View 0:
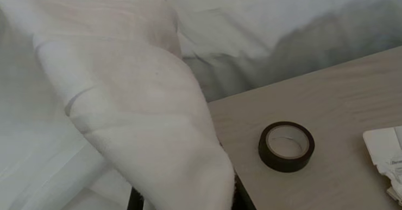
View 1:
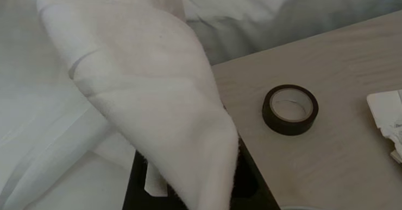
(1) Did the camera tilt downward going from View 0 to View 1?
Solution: Yes.
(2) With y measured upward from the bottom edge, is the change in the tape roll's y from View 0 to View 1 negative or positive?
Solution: Positive.
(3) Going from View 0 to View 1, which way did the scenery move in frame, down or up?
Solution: Up.
